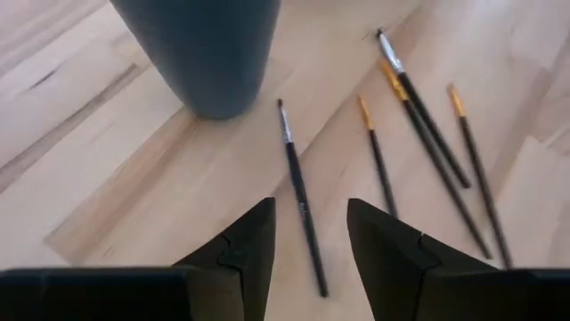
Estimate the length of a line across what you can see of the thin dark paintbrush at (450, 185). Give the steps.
True size ≈ 16.8 cm
Edge pixels: (385, 63), (489, 258)
Size in pixels = √((489 − 385)² + (258 − 63)²) = 221 px
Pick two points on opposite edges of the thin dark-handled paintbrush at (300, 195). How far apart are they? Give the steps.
True size ≈ 14.2 cm
Edge pixels: (278, 100), (325, 297)
Size in pixels = √((325 − 278)² + (297 − 100)²) = 203 px
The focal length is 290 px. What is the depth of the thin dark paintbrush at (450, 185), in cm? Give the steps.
Distance from the camera = focal length × true size / size in pixels = 290 × 16.8 / 221 = 22.0 cm
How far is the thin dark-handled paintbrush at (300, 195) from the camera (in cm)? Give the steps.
Distance from the camera = focal length × true size / size in pixels = 290 × 14.2 / 203 = 20.3 cm
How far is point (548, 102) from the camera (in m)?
0.253
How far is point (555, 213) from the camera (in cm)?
21.9
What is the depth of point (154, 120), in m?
0.207
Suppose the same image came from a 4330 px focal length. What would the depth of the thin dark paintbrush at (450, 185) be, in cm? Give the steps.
Distance from the camera = focal length × true size / size in pixels = 4330 × 16.8 / 221 = 329.2 cm
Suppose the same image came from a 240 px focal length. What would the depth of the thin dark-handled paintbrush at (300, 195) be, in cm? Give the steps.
Distance from the camera = focal length × true size / size in pixels = 240 × 14.2 / 203 = 16.8 cm
